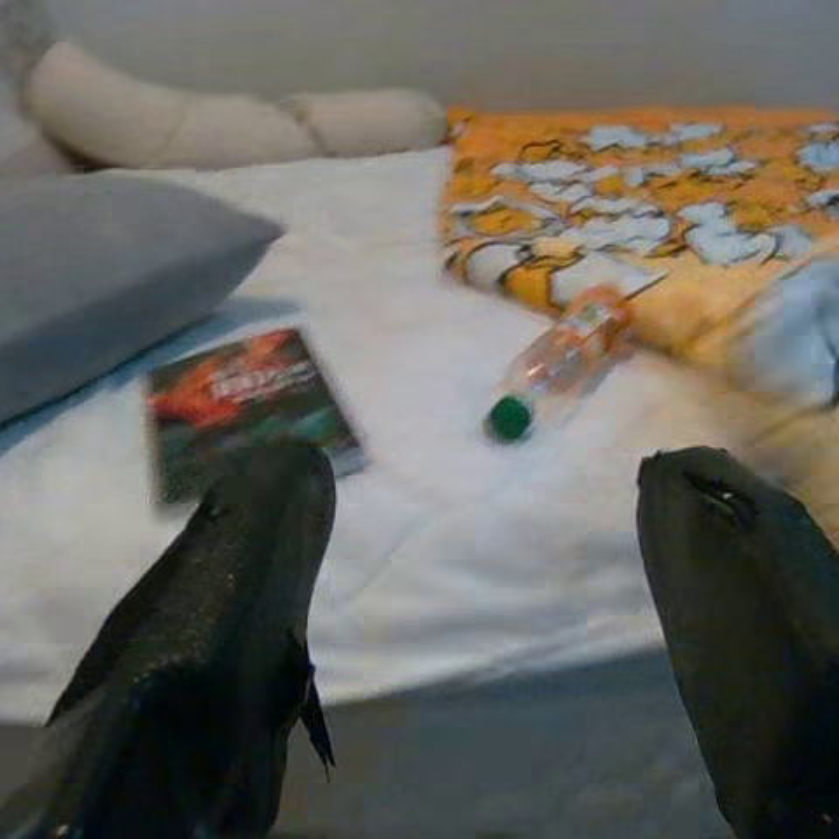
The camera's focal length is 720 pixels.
<question>Scanning the image column by column from right to left, which do you reach first, the book or the bottle near 561,362?</question>
<answer>The bottle</answer>
<question>To drag the bottle near 561,362 away from the book, should I pull it rightward in the picture?</question>
<answer>Yes</answer>
<question>Suppose you stand behind the camera facing the same way. Which shoulder, right or left, is the grey pillow near 6,296 farther from?</question>
<answer>Right</answer>
